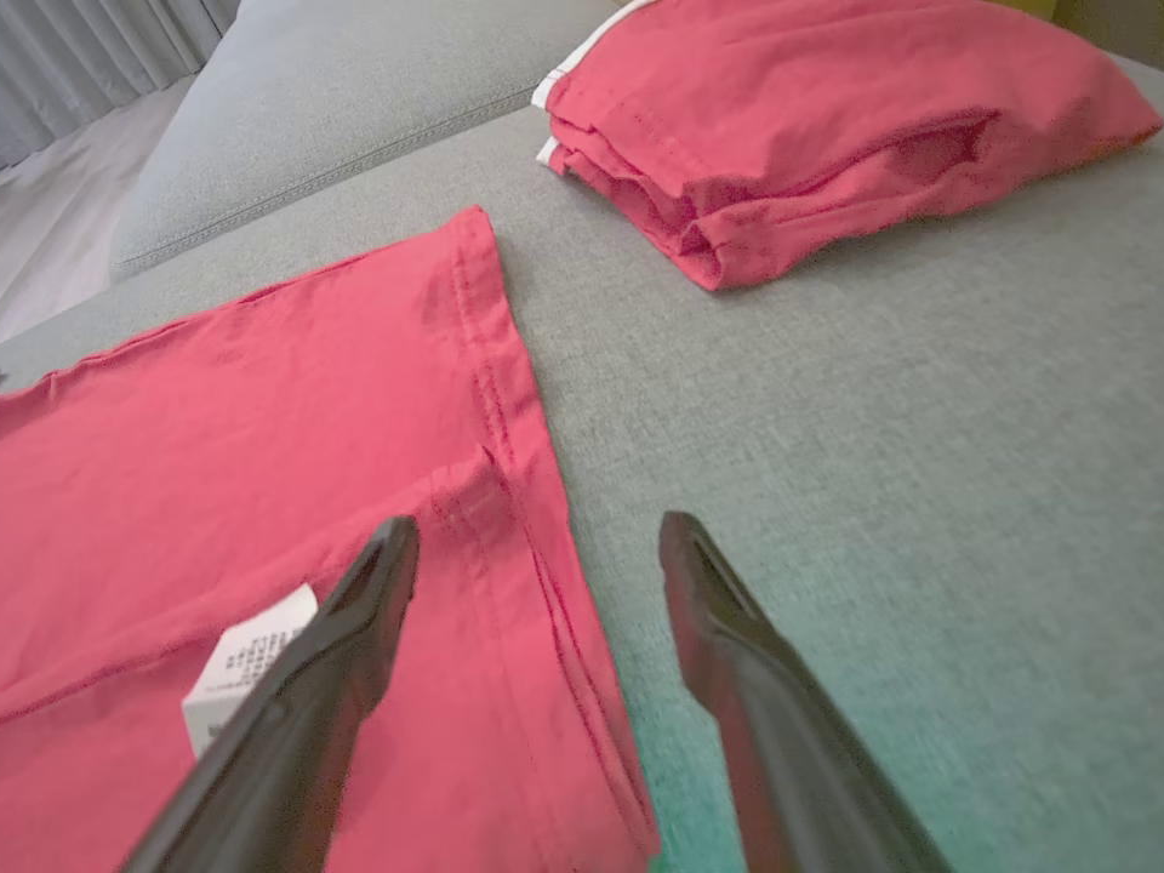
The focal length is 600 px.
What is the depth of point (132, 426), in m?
0.223
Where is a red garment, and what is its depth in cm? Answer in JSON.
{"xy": [1, 592], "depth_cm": 19.1}
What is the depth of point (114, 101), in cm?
292.3
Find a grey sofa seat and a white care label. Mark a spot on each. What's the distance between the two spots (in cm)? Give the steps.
Grey sofa seat: pixel (341, 80), depth ≈ 53.5 cm
White care label: pixel (255, 640), depth ≈ 13.9 cm
Difference across the image ≈ 41.9 cm
Depth difference = 53.5 - 13.9 = 39.6 cm
Distance = √(difference across the image² + depth difference²) = √(41.9² + 39.6²) = 57.7 cm
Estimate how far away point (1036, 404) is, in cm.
14.1
